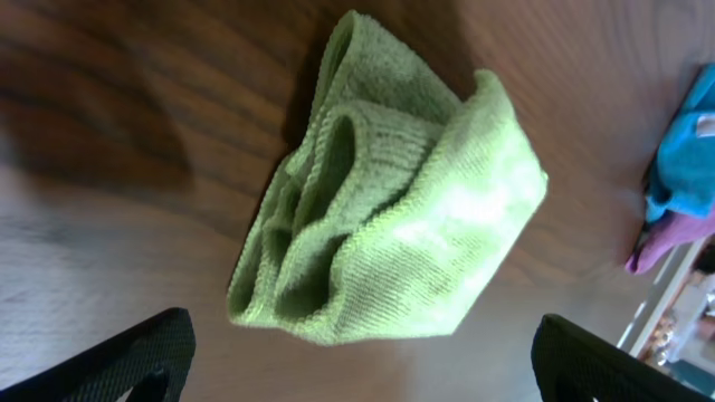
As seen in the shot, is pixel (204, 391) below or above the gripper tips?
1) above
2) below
2) below
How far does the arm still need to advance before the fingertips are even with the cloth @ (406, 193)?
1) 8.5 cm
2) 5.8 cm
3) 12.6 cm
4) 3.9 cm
4) 3.9 cm
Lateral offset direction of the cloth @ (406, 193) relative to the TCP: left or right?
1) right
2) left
1) right
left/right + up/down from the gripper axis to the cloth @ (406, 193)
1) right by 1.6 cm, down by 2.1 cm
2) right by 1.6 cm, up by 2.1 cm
2) right by 1.6 cm, up by 2.1 cm
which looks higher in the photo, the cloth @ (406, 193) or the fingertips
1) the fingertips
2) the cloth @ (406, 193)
2) the cloth @ (406, 193)
